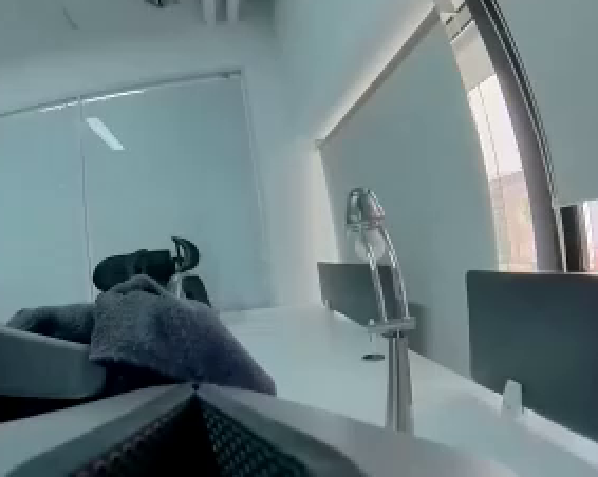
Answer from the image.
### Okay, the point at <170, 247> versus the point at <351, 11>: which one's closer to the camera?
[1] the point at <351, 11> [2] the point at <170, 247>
1

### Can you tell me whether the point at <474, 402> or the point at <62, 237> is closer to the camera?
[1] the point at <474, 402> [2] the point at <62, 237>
1

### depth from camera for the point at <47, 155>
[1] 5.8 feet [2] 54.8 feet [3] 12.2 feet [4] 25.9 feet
1

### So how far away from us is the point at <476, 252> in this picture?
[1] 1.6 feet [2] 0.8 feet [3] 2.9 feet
3

